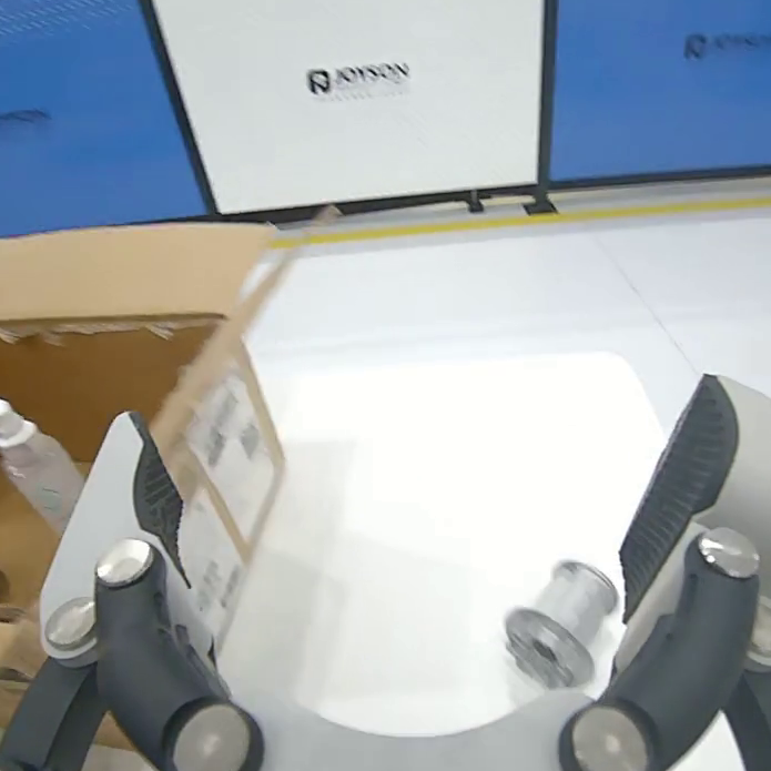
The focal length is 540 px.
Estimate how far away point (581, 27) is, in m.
2.056
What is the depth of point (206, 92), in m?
2.128
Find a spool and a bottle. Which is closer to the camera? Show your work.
Spool: pixel (564, 618), depth ≈ 31.2 cm
Bottle: pixel (26, 455), depth ≈ 36.7 cm
Depths: 31.2 < 36.7
Closer: spool
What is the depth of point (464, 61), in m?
2.118
